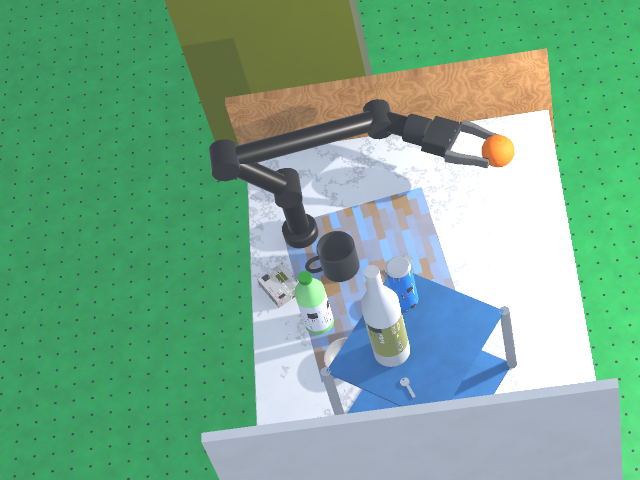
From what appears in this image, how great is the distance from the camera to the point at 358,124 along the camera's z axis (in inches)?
148.55

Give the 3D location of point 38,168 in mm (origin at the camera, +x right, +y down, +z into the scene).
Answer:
(-883, -224, 5168)

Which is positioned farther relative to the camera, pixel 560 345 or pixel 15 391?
pixel 15 391

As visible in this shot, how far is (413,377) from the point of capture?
132.89 inches

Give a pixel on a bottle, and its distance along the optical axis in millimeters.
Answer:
[313,304], 3634 millimeters

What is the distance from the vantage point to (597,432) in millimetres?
3091

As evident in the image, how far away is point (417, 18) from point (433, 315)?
2.004m

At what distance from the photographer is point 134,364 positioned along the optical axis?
15.394ft

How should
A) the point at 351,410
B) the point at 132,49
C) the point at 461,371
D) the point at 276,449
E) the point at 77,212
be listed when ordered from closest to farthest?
the point at 276,449 → the point at 461,371 → the point at 351,410 → the point at 77,212 → the point at 132,49

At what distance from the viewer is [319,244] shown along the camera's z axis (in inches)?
149.12

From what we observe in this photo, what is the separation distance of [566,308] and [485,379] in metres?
0.252

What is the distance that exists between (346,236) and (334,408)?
45.5 cm

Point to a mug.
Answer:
(336, 257)

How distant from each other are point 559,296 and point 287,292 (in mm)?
617

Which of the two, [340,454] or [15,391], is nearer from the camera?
[340,454]

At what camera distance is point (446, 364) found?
3.380 m

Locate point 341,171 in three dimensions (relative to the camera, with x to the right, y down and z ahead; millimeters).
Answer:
(52, -166, 3990)

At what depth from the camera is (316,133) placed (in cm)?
372.3

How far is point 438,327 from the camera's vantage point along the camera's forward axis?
343.3 cm
